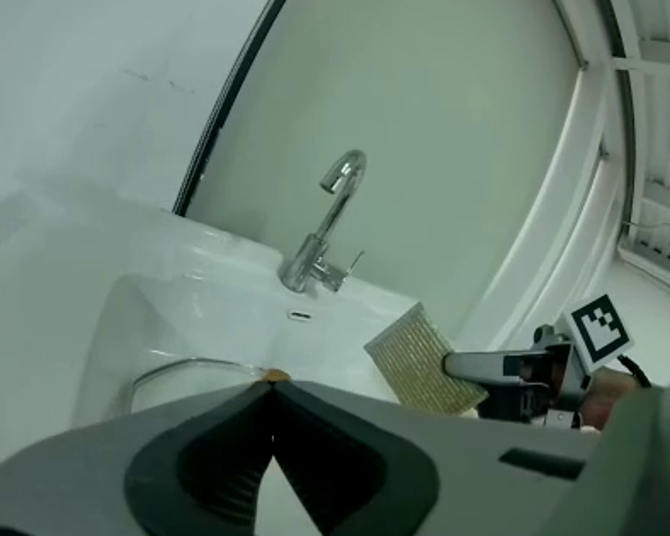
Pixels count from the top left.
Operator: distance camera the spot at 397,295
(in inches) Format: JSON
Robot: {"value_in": 31.0}
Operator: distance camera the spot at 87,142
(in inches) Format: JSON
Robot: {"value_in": 9.7}
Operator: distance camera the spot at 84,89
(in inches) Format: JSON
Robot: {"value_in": 8.4}
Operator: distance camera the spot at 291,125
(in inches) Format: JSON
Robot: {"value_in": 21.0}
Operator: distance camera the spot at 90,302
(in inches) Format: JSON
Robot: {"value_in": 7.3}
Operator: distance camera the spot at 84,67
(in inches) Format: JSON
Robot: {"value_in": 7.8}
